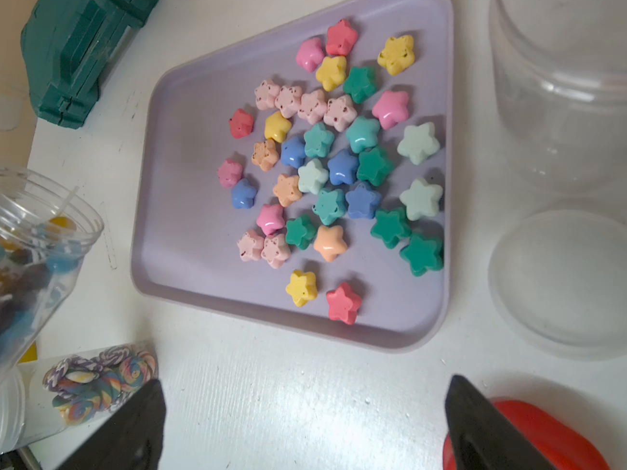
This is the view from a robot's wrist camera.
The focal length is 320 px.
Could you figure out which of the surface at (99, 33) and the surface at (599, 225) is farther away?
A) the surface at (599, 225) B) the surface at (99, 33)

B) the surface at (99, 33)

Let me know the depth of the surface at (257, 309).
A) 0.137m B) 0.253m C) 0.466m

B) 0.253m

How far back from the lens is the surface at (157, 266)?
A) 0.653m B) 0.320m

B) 0.320m

